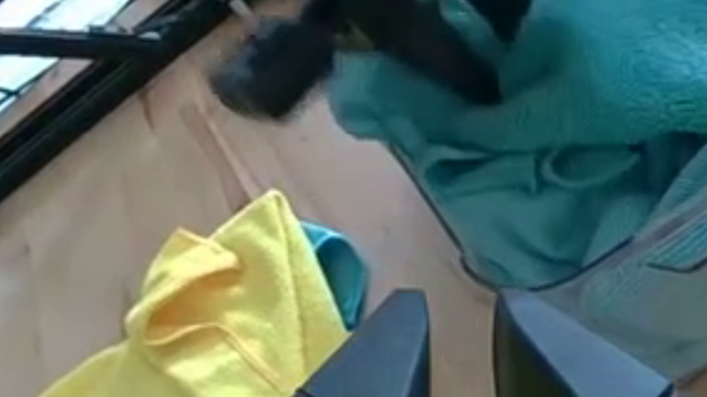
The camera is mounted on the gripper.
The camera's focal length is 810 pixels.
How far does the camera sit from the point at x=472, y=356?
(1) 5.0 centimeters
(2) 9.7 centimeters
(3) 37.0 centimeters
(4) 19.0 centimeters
(3)
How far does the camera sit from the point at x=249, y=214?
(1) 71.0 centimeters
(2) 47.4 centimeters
(2)
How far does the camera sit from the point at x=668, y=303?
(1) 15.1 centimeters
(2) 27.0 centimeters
(2)
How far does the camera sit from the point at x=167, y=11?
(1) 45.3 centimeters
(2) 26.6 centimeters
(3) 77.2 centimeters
(3)
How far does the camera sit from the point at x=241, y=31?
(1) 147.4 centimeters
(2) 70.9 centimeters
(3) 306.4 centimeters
(2)
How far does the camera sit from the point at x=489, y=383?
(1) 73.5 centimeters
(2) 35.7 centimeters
(2)
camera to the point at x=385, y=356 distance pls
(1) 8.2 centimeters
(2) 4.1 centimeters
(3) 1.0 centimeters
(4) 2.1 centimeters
(1)
